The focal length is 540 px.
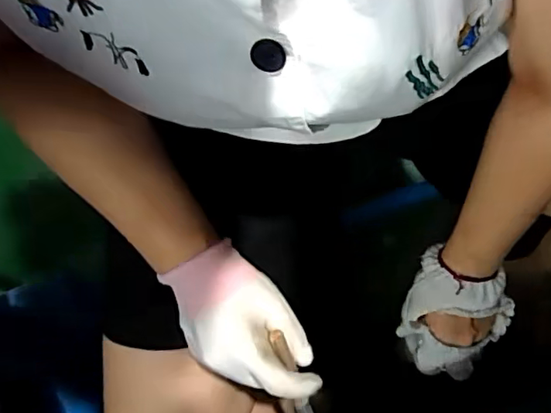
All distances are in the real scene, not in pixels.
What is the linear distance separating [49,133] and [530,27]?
0.301 m

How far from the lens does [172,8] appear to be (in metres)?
0.248

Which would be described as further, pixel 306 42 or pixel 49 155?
pixel 49 155

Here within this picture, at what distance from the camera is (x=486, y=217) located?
15.68 inches

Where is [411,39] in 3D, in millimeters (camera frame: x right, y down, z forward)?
(65, -79, 250)

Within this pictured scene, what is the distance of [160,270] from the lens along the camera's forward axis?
1.350ft

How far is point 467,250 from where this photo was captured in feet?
1.436

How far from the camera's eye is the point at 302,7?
0.255 m

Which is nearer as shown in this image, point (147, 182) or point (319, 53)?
point (319, 53)

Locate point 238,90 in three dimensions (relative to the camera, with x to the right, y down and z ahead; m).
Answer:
(-0.016, -0.058, 0.278)

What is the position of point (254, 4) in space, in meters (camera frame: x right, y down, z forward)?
(-0.007, -0.080, 0.224)

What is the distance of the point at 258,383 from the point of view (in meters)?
0.394

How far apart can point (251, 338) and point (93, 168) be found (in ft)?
0.511

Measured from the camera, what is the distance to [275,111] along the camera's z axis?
0.941ft

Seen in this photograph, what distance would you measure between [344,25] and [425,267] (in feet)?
0.956

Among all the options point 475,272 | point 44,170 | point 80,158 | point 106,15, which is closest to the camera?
point 106,15

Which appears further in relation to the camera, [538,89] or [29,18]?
[538,89]

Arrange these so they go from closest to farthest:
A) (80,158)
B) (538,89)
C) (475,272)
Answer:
(538,89)
(80,158)
(475,272)

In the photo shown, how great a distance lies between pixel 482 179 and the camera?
0.397m

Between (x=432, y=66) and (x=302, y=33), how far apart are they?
68mm

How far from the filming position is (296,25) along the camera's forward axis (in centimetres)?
26.1

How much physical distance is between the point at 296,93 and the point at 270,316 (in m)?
0.181

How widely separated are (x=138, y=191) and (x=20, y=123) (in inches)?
3.15
